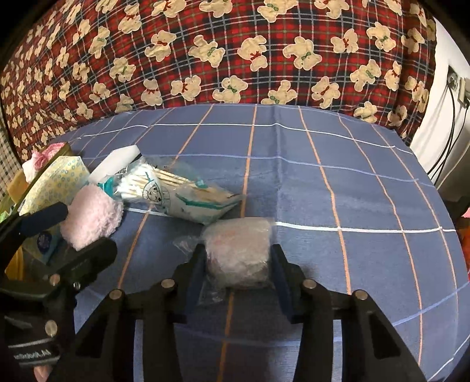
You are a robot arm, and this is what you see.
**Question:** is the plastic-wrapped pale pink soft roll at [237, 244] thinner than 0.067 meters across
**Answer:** Yep

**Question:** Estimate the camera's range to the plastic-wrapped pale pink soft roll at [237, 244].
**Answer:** 11.2 centimeters

